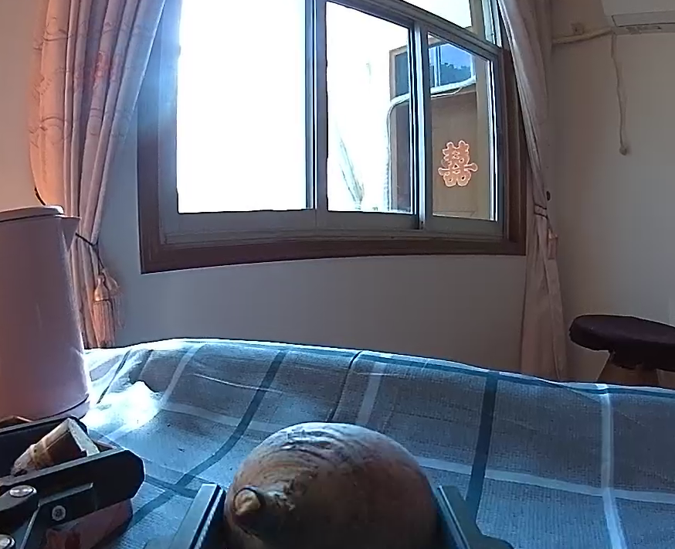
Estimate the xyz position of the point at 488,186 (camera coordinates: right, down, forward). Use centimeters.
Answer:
(74.4, -45.8, 226.7)

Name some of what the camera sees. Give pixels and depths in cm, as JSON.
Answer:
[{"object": "stubby stem", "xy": [252, 505], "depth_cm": 8.1}]

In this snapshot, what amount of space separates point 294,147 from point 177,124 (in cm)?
44.8

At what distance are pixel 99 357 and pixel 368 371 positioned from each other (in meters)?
0.357

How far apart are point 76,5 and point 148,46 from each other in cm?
22.9

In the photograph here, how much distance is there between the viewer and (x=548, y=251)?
221.5 centimetres

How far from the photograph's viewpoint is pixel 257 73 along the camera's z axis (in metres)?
1.447

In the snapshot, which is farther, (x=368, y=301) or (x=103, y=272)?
(x=368, y=301)

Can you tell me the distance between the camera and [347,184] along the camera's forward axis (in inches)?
67.63

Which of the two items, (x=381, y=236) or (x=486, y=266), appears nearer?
(x=381, y=236)

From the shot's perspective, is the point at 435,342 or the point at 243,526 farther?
the point at 435,342

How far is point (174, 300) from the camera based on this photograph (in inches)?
48.44

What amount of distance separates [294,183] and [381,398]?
1.260 m

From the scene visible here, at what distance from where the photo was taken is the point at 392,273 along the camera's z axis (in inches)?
68.51

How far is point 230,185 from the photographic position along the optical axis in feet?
4.677

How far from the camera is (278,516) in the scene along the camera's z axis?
80mm

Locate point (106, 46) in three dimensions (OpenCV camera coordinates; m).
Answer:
(-0.535, -0.578, 0.957)

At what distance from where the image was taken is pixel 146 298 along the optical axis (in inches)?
46.38
